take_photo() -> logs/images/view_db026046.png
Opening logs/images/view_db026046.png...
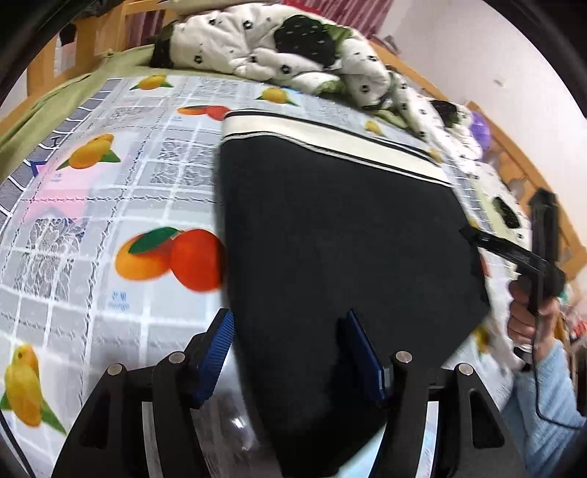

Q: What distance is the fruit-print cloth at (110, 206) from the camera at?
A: 14.5 centimeters
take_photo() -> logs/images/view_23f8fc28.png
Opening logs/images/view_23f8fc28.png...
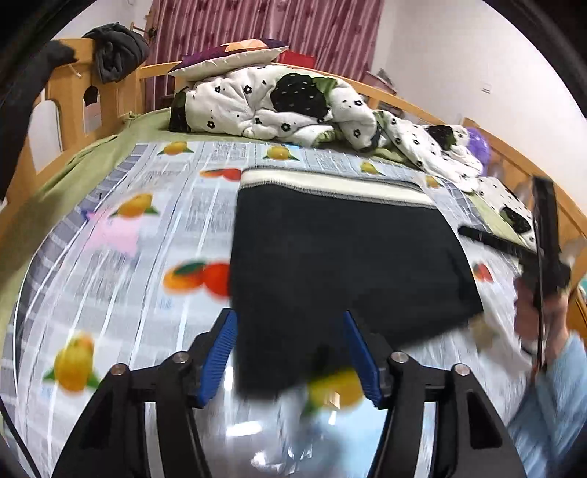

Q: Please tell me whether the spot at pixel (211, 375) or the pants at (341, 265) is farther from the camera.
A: the pants at (341, 265)
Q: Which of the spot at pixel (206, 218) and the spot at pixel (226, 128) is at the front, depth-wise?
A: the spot at pixel (206, 218)
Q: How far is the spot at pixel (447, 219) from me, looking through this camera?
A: 47.3 centimeters
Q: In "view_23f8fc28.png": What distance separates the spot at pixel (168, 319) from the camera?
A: 18.1 centimeters
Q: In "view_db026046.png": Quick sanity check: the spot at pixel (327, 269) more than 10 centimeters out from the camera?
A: yes
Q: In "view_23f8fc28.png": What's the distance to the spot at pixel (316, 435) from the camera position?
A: 13.0 centimeters
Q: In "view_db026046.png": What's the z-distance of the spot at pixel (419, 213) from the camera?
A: 20.6 centimeters
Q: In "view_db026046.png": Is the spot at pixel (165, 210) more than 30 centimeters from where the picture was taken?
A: no
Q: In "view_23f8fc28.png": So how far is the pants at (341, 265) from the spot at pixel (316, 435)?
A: 16.0 centimeters
